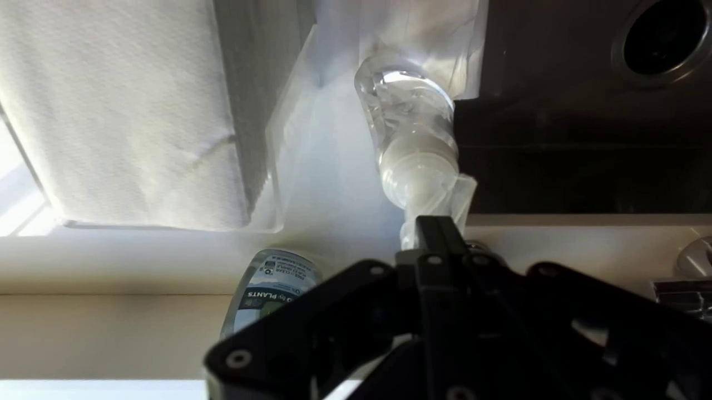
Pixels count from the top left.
Query: Which one is less deep in the scene, pixel (550,267) or pixel (499,249)?
Result: pixel (550,267)
Query: In this picture, how far from the camera is pixel (526,159), in centimetres?
Result: 52.6 cm
Query: How far back from the lens is pixel (663,221), in centimetres?
Result: 40.8 cm
Query: Of pixel (118,129) and pixel (318,98), which one is farther from the camera?
Result: pixel (318,98)
Query: Depth to pixel (370,68), please. [centimetres]
Result: 29.7 cm
